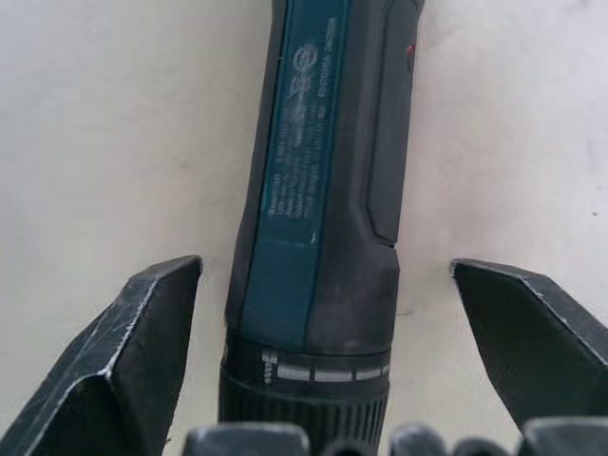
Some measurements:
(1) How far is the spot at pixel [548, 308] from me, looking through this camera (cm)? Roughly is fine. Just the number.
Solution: 7
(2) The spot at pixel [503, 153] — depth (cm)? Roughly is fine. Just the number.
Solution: 10
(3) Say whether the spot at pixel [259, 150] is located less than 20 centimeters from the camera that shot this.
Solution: Yep
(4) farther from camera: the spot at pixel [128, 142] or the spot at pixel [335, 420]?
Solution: spot at pixel [128, 142]
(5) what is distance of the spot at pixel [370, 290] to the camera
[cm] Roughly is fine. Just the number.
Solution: 8
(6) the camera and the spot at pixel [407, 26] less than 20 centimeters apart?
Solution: Yep
